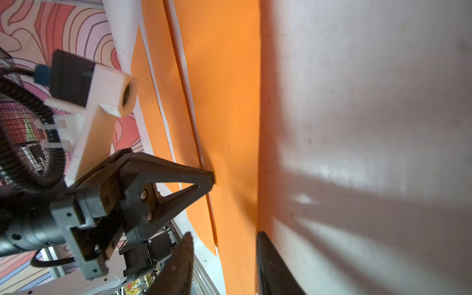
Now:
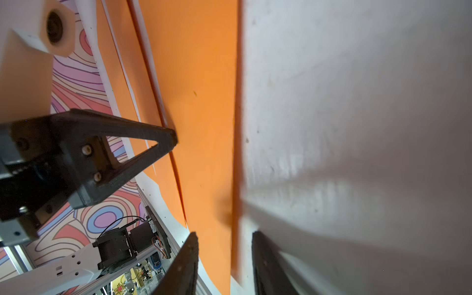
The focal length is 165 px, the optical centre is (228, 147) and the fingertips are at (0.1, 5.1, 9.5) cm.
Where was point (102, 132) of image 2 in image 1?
[156, 179]
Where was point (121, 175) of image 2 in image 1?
[168, 214]
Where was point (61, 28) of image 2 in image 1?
[128, 93]
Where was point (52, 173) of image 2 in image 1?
[114, 212]
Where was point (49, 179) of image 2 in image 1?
[113, 217]
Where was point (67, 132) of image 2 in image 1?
[131, 182]
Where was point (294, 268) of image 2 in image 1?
out of view
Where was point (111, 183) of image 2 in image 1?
[160, 221]
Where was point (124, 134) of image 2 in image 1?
[172, 179]
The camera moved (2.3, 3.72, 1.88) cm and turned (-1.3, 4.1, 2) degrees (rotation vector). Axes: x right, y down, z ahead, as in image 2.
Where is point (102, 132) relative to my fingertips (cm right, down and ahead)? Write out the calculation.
Same point in image 1: (156, 179)
Lens distortion: small, but non-square pixels can throw off triangulation
Depth: about 13.2 cm
Right of the camera = (x - centre x) * depth / focal length = (102 - 228) * 13.2 / 165 = -10.1 cm
Down from the camera = (y - centre y) * depth / focal length = (132 - 147) * 13.2 / 165 = -1.2 cm
From the fingertips = (right, down, depth) - fingertips = (-10.1, -1.2, 13.2) - (0.1, 5.1, 9.5) = (-10.2, -6.3, 3.7) cm
Would the fingertips close on that exact spot? no
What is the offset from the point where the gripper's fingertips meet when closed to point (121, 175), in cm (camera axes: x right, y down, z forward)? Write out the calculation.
Same point in image 1: (168, 214)
Lens distortion: small, but non-square pixels can throw off triangulation
Depth: about 14.3 cm
Right of the camera = (x - centre x) * depth / focal length = (121 - 228) * 14.3 / 165 = -9.3 cm
Down from the camera = (y - centre y) * depth / focal length = (175 - 147) * 14.3 / 165 = 2.4 cm
From the fingertips = (right, down, depth) - fingertips = (-9.3, 2.4, 14.3) - (0.1, 5.1, 9.5) = (-9.4, -2.7, 4.8) cm
Would the fingertips close on that exact spot? no
